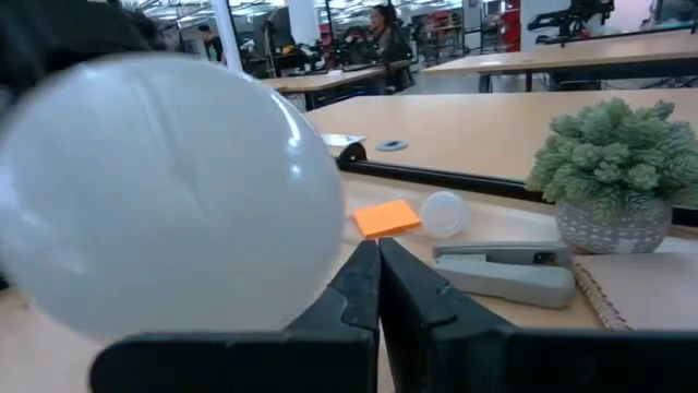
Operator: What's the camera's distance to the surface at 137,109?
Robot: around 4.0 in
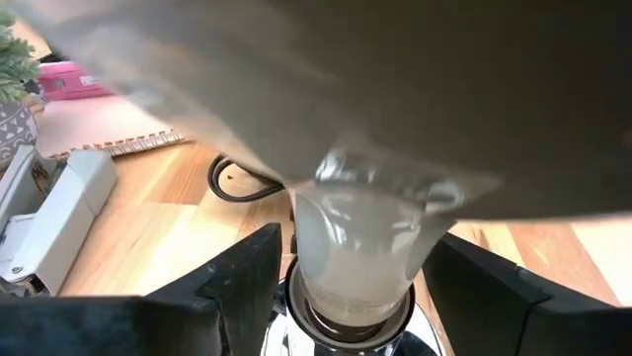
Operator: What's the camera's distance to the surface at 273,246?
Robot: around 3.4 in
